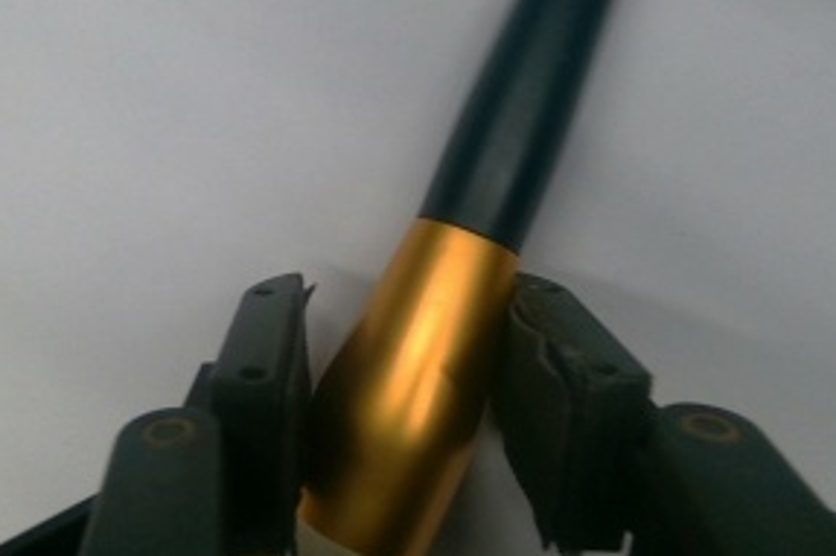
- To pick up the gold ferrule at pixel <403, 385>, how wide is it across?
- Roughly 2.0 centimetres.
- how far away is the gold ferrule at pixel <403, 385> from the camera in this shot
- The gold ferrule at pixel <403, 385> sits about 7.7 centimetres away.
